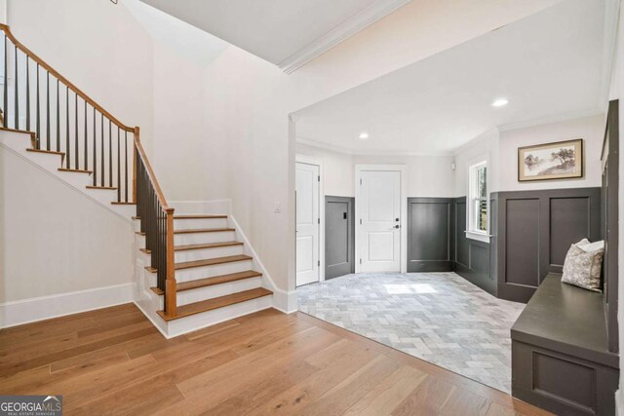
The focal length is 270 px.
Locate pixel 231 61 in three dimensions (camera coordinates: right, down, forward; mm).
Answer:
(-1204, -2189, 4062)

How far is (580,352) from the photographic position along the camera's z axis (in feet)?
4.89

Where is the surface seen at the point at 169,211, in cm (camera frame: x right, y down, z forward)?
(-129, 4, 246)

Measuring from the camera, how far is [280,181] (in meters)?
3.15

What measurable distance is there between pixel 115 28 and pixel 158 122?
141cm

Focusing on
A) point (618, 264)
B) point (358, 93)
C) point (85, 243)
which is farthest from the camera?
point (85, 243)

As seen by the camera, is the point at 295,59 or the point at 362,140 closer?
the point at 295,59

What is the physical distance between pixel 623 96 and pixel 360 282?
3753 millimetres

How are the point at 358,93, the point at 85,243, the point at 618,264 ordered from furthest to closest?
the point at 85,243
the point at 358,93
the point at 618,264

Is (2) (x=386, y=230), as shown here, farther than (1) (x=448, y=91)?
Yes

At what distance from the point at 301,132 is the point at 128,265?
2.92 metres

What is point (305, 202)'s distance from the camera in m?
4.50

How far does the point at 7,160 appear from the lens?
8.73ft

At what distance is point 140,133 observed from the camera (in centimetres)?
422

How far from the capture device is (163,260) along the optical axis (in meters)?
2.55

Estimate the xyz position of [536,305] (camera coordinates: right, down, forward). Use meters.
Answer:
(1.75, 0.76, 2.12)

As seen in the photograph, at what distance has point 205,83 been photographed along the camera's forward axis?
4742 millimetres

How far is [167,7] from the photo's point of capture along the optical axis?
6.67ft

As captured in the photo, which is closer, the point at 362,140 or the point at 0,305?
the point at 0,305

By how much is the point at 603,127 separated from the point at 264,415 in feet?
14.3

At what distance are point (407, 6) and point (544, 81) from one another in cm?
145

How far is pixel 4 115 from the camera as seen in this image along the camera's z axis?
2.64 meters

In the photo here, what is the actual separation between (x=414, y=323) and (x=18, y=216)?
13.7 feet
